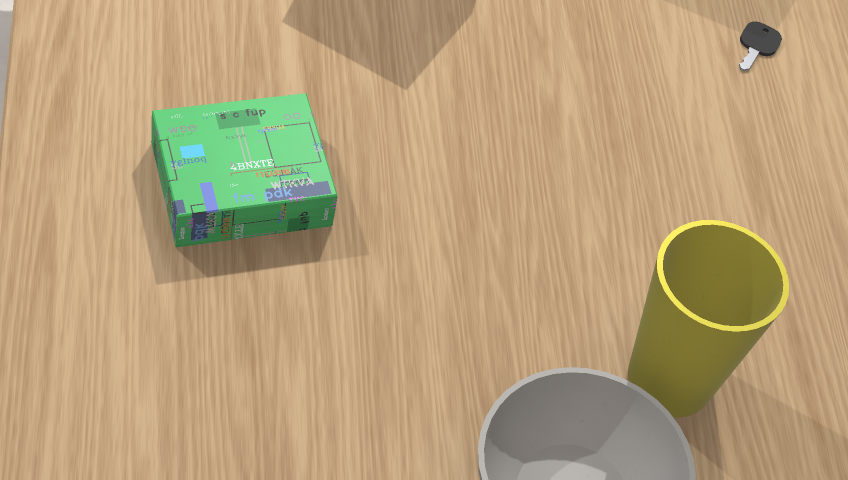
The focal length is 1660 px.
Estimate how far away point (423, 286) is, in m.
0.903
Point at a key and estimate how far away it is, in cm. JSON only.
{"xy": [758, 42], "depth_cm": 104.9}
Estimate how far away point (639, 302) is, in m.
0.918
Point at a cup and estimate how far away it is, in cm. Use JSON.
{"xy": [717, 292], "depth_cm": 86.3}
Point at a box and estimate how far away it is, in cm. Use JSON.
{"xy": [242, 169], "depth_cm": 89.6}
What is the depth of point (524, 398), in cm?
83.8
